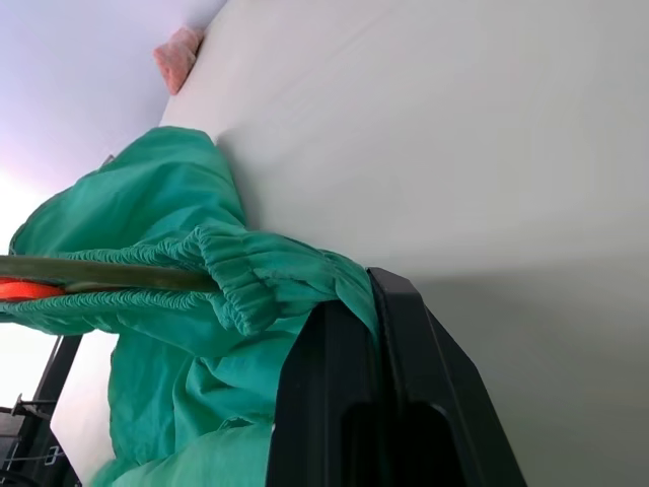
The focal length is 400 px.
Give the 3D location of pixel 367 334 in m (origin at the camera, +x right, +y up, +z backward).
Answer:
(0.008, -0.015, -0.067)

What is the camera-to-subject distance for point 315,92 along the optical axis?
0.283 m

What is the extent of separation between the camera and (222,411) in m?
0.173

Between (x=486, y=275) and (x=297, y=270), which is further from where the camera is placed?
(x=486, y=275)

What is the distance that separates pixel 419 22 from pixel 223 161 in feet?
0.565

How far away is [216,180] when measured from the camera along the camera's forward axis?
0.929 feet

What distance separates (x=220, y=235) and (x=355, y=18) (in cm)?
25.1

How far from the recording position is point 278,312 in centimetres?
8.7

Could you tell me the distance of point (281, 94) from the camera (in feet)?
1.078

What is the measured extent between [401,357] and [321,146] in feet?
0.674

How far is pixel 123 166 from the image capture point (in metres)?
0.291

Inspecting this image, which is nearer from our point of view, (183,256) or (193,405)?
(183,256)

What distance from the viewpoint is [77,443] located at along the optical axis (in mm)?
420

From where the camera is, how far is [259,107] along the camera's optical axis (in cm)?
35.5

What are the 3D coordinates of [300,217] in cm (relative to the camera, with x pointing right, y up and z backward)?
(-1.2, 1.6, -24.1)

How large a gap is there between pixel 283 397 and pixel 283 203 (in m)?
0.210

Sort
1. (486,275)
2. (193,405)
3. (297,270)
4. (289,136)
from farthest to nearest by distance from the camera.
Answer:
(289,136)
(193,405)
(486,275)
(297,270)

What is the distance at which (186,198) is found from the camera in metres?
0.268

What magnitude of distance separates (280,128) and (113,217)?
0.136m

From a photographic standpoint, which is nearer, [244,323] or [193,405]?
[244,323]

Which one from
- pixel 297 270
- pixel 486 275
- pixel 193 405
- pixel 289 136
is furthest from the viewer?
pixel 289 136

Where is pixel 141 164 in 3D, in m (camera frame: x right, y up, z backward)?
(-0.129, 0.057, -0.285)

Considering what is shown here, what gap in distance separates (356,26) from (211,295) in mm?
250
